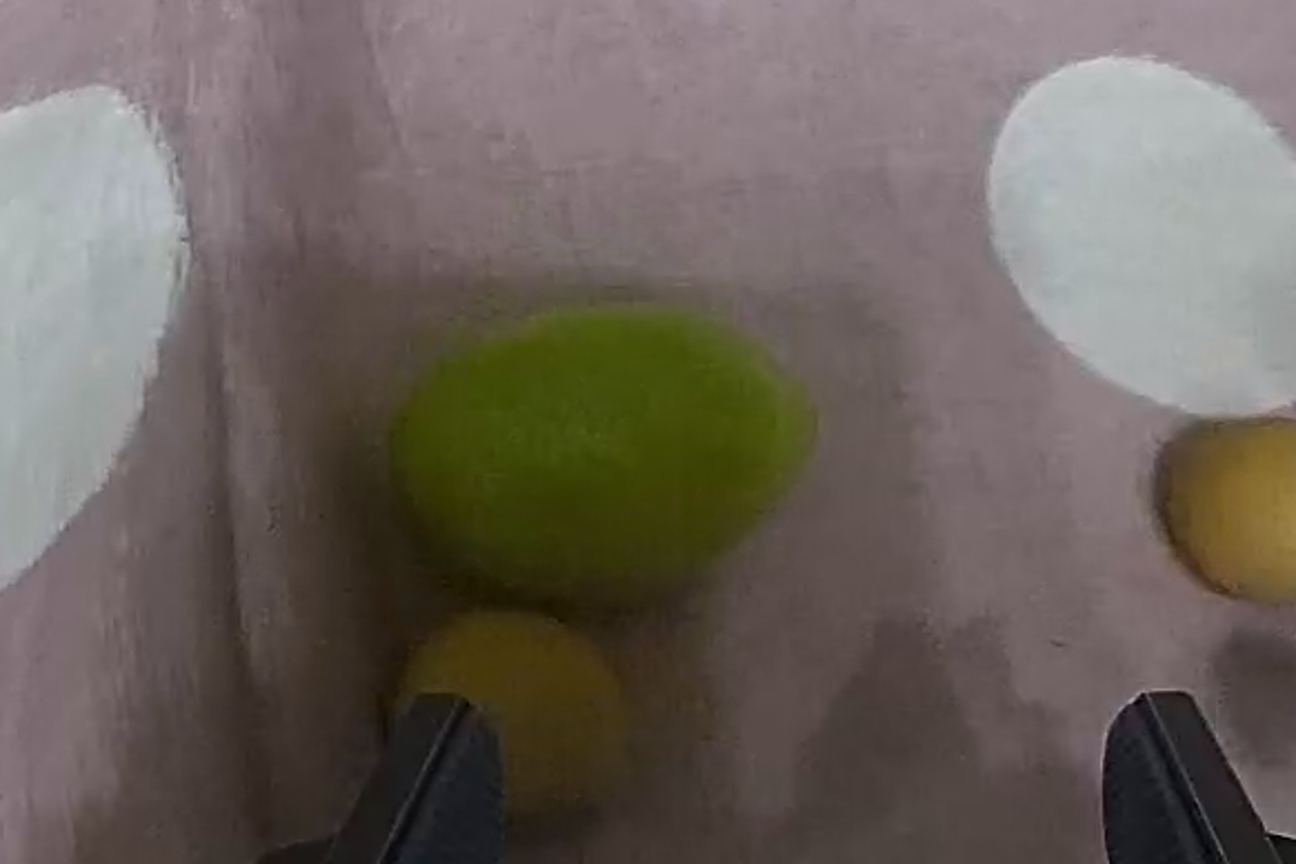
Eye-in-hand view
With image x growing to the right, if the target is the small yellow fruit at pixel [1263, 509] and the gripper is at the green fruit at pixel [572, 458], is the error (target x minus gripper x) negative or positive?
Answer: Positive.
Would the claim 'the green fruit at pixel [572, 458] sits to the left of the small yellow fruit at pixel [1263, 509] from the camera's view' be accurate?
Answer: Yes.
